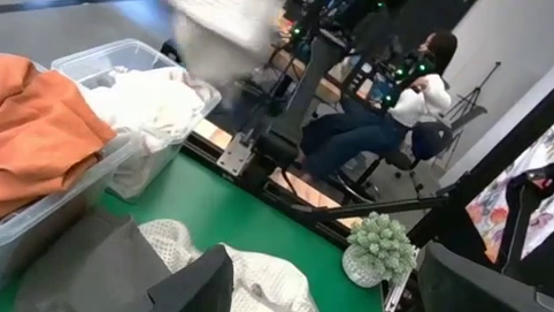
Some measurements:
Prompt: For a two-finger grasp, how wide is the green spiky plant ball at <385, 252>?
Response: 158 mm

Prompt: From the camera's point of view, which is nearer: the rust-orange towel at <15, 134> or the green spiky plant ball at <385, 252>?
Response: the rust-orange towel

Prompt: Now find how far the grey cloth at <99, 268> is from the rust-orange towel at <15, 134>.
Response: Around 190 mm, point to point.

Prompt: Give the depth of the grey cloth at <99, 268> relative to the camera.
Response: Looks like 471 mm.

